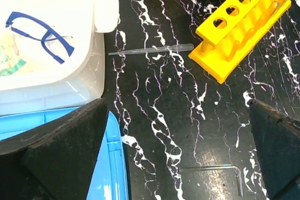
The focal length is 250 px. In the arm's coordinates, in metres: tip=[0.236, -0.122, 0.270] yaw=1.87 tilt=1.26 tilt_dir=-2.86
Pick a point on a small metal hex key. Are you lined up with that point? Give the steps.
Small metal hex key: pixel (221, 168)
Going straight down, the gripper lands at: (168, 148)
Gap right in the image ≈ 0.084 m
Gap up in the image ≈ -0.030 m
Image right, in the arm's axes = (cos(yaw), sin(yaw)) = (cos(1.87), sin(1.87)) = (-0.295, 0.956)
Image up, in the arm's axes = (-sin(yaw), cos(yaw)) = (-0.956, -0.295)
Move = gap right × image right + gap up × image up = 0.084 × (-0.295, 0.956) + (-0.030) × (-0.956, -0.295) = (0.004, 0.089) m
Target = tip + move = (0.236, -0.122) + (0.004, 0.089) = (0.240, -0.033) m
Length of the move = √(0.004² + 0.089²) = 0.089 m
Lined up (within 0.02 m)? 0.089 ≥ 0.02, so no
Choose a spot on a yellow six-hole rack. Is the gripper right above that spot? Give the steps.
Yellow six-hole rack: pixel (245, 13)
Going straight down, the gripper lands at: (168, 148)
Gap right in the image ≈ 0.114 m
Gap up in the image ≈ 0.195 m
Image right, in the arm's axes = (cos(yaw), sin(yaw)) = (cos(1.87), sin(1.87)) = (-0.295, 0.956)
Image up, in the arm's axes = (-sin(yaw), cos(yaw)) = (-0.956, -0.295)
Move = gap right × image right + gap up × image up = 0.114 × (-0.295, 0.956) + 0.195 × (-0.956, -0.295) = (-0.220, 0.051) m
Target = tip + move = (0.236, -0.122) + (-0.220, 0.051) = (0.016, -0.071) m
Length of the move = √((-0.220)² + 0.051²) = 0.226 m
Lined up (within 0.02 m)? 0.226 ≥ 0.02, so no
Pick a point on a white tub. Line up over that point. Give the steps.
White tub: pixel (98, 2)
Going straight down, the gripper lands at: (168, 148)
Gap right in the image ≈ -0.094 m
Gap up in the image ≈ 0.157 m
Image right, in the arm's axes = (cos(yaw), sin(yaw)) = (cos(1.87), sin(1.87)) = (-0.295, 0.956)
Image up, in the arm's axes = (-sin(yaw), cos(yaw)) = (-0.956, -0.295)
Move = gap right × image right + gap up × image up = -0.094 × (-0.295, 0.956) + 0.157 × (-0.956, -0.295) = (-0.122, -0.136) m
Target = tip + move = (0.236, -0.122) + (-0.122, -0.136) = (0.114, -0.258) m
Length of the move = √((-0.122)² + (-0.136)²) = 0.183 m
Lined up already (within 0.02 m)? 0.183 ≥ 0.02, so no
